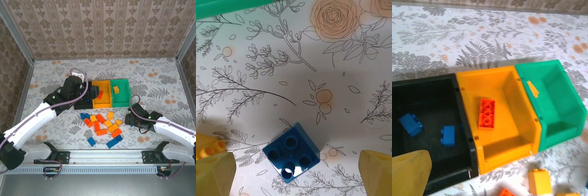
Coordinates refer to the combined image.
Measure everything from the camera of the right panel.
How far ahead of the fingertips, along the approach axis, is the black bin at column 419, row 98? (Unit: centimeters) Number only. 20.2
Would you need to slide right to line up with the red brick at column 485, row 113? no
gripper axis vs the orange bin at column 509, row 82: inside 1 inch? no
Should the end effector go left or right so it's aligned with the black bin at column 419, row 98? left
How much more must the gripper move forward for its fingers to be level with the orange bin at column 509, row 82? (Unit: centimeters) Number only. 25.6
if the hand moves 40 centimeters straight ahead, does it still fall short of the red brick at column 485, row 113 no
